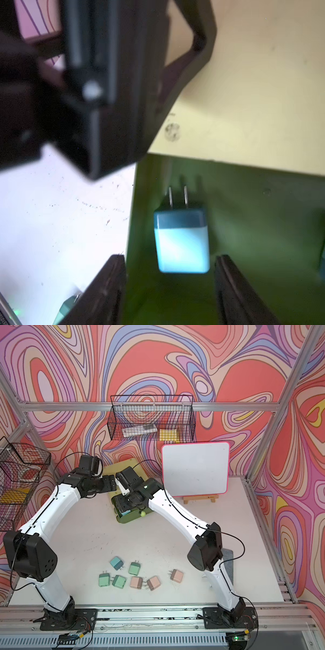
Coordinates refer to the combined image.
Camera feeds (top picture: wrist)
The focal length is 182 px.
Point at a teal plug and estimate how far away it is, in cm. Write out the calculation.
Location: (181, 242)
Endpoints: (154, 232), (207, 228)
Size in the image = √((207 - 154)² + (232 - 228)²) = 53 px
Actual size ≈ 4.1 cm
Distance = focal length · actual size / size in the image = 182 · 4.1 / 53 = 14.1 cm
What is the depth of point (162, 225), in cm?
14.2
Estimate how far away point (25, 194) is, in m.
0.37
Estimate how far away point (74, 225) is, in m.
0.34
